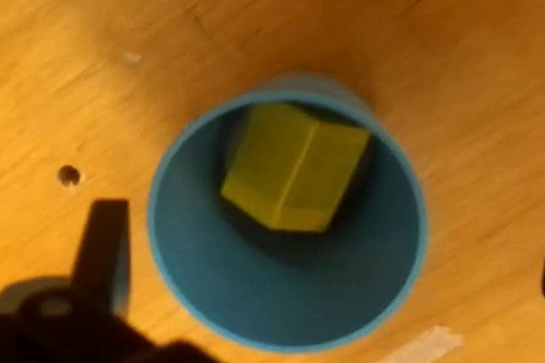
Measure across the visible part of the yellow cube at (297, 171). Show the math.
Actual size ≈ 3.7 cm
Endpoints: (236, 149), (347, 189)
Apparent size = sqrt((347 - 236)^2 + (189 - 149)^2) = 118 px
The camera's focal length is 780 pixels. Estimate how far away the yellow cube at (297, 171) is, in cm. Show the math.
Distance = focal length * actual size / apparent size = 780 * 3.7 / 118 = 24.5 cm
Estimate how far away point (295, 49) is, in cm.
27.9
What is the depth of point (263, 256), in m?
0.251
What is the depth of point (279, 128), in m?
0.236
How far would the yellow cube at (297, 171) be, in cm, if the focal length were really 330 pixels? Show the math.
Distance = focal length * actual size / apparent size = 330 * 3.7 / 118 = 10.3 cm
